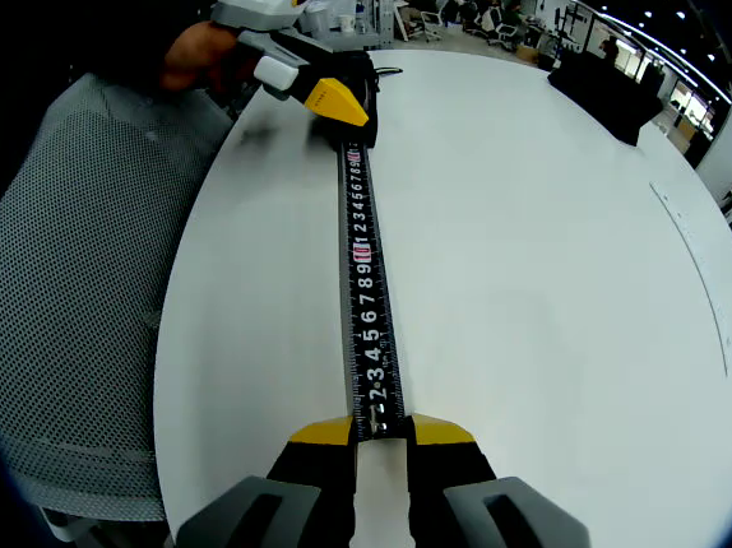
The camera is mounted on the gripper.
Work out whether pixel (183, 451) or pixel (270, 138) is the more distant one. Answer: pixel (270, 138)
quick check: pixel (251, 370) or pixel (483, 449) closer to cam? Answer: pixel (483, 449)
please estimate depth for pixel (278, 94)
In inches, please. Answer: 7.4 inches
